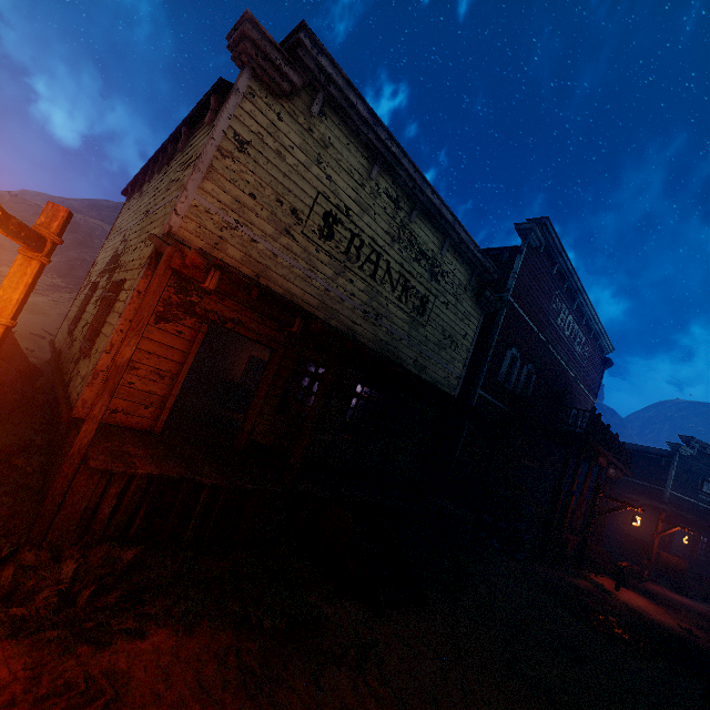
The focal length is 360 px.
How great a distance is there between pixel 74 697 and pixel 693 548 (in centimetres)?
3033

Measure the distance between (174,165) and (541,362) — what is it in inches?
667

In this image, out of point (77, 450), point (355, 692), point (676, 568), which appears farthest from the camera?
point (676, 568)

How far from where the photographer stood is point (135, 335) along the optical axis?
13.8 ft

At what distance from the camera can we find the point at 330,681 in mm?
3613

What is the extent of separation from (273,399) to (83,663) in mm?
5093

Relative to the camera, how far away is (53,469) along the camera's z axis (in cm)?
491

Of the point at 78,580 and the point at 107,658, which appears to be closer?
the point at 107,658

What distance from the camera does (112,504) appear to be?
4.27 meters

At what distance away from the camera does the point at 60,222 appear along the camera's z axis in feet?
10.5

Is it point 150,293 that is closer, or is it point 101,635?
point 101,635

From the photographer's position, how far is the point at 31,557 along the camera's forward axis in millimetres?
3256

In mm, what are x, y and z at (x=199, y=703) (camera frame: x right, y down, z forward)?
(-1252, 2803, 2852)

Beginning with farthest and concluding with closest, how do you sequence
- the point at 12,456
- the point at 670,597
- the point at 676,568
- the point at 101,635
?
the point at 676,568 > the point at 670,597 > the point at 12,456 > the point at 101,635

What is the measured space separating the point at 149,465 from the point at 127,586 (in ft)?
5.50

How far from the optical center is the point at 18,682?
2529 mm

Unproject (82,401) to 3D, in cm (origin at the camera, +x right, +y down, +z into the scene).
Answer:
(-419, 71, 546)

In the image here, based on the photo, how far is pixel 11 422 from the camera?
6758 millimetres

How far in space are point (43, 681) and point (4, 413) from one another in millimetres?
6479

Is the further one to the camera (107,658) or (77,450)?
(77,450)

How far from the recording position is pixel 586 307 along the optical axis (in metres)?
20.0

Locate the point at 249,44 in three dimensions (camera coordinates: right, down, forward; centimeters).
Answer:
(-183, -537, 615)

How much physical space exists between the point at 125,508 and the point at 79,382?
303cm
